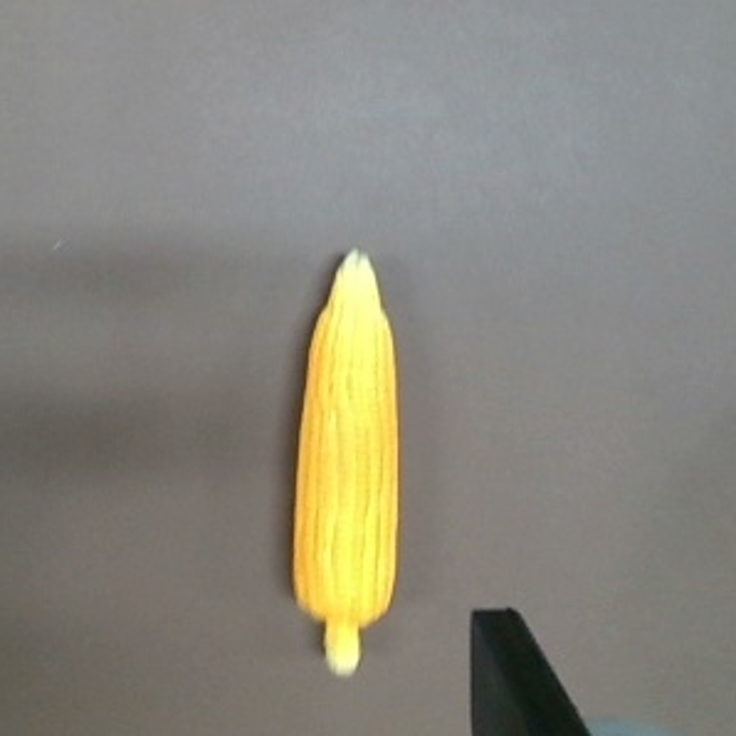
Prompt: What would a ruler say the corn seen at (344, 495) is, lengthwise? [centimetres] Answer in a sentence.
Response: Along its longest axis, the corn seen at (344, 495) measures 21.0 centimetres.

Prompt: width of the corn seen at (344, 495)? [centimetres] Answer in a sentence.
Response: Measured across, the corn seen at (344, 495) comes to 4.6 centimetres.

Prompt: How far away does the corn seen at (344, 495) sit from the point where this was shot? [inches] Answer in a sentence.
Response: In camera coordinates, the corn seen at (344, 495) has a depth of 17.8 inches.

